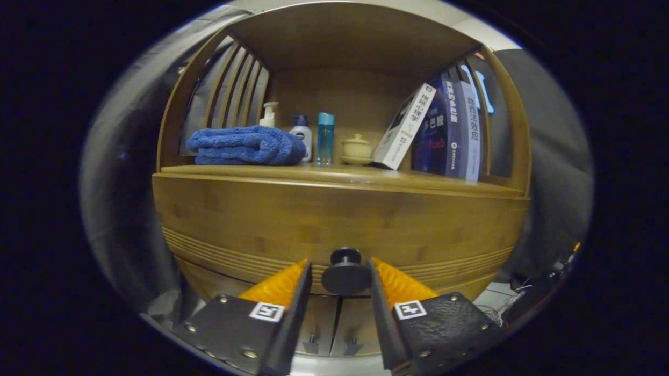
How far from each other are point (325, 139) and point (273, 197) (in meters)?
0.310

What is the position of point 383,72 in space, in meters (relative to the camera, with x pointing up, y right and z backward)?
(0.442, 0.155, -0.446)

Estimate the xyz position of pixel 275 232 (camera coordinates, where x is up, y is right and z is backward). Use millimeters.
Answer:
(-46, -53, -147)

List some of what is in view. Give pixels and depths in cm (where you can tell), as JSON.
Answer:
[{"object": "white book", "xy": [404, 127], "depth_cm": 31.6}, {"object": "white pump bottle", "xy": [269, 115], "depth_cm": 41.1}, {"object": "clear blue bottle", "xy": [324, 138]}, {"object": "countertop", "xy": [342, 176], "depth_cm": 15.0}, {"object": "wooden cabinet", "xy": [337, 219], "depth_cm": 14.4}, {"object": "dark cap", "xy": [300, 121], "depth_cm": 42.2}]

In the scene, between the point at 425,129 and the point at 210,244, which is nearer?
the point at 210,244

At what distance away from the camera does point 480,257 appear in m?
0.149

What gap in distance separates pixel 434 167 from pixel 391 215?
273mm

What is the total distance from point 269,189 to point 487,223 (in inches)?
9.24

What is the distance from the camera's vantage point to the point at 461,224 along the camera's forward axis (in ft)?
0.465

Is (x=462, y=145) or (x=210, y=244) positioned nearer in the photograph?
(x=210, y=244)

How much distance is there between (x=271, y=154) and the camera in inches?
8.36

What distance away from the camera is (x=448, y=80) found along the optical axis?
25.9 centimetres

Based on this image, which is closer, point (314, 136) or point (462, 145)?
point (462, 145)

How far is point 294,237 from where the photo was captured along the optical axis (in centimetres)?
14.7

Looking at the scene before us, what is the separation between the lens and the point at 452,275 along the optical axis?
0.149 m

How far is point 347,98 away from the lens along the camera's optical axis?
47.2 centimetres

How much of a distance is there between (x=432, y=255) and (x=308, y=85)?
584mm

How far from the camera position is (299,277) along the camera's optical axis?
108 mm
